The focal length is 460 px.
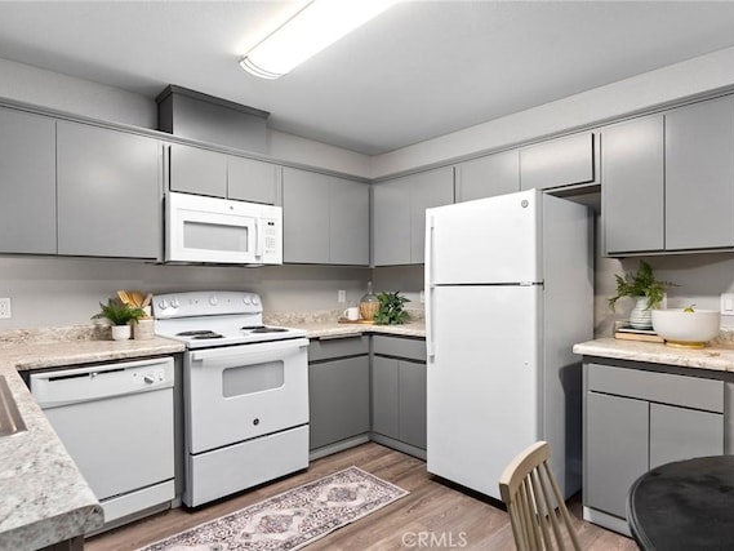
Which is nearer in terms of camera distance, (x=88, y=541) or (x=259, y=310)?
(x=88, y=541)

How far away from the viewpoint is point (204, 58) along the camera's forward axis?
2443 millimetres

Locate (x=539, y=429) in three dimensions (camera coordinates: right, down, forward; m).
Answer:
(0.87, 0.77, 2.30)

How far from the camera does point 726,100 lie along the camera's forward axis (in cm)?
214

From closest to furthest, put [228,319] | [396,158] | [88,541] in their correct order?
[88,541] < [228,319] < [396,158]

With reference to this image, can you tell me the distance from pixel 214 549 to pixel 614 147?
111 inches

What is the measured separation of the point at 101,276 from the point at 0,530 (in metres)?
2.42

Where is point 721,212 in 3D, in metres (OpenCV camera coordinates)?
(1.67, -0.30, 2.16)

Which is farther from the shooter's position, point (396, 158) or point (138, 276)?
point (396, 158)

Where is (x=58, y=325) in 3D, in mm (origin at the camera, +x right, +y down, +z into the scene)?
(-1745, 285, 2604)

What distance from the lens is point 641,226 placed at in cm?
238

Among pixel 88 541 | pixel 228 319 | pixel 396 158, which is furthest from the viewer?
pixel 396 158

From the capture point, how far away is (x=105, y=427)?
7.17 ft

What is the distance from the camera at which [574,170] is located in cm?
265

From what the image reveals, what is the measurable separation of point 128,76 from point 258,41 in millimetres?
910

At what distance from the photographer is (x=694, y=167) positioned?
2230 millimetres

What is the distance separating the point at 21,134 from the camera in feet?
7.35

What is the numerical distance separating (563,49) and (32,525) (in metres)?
2.75

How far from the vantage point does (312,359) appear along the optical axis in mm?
3069

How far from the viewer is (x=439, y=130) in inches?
142

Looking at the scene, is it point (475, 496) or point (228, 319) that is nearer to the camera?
point (475, 496)

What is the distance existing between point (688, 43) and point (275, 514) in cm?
321

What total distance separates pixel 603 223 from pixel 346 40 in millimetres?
1667
